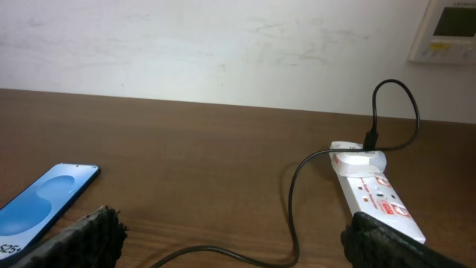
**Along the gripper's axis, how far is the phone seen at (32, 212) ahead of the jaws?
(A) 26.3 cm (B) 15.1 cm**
B

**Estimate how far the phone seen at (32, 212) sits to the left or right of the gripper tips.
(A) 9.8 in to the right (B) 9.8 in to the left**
B

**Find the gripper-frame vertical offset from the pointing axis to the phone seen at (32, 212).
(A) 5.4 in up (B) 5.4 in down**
B

